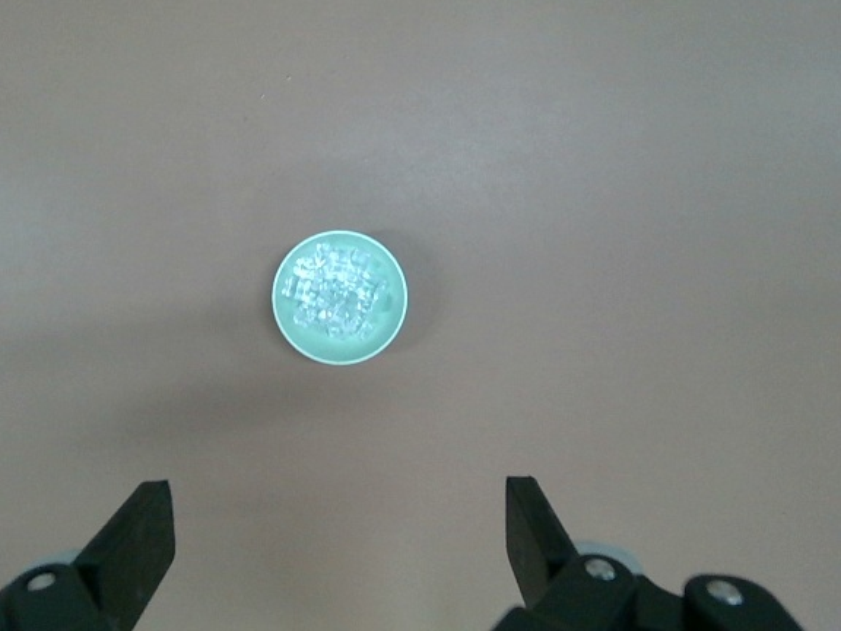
Is the green bowl at (389,313) leftwards compared to the claw?
A) Yes
B) No
=> B)
i need the depth for the green bowl at (389,313)
A) 58.7 cm
B) 30.3 cm
=> A)
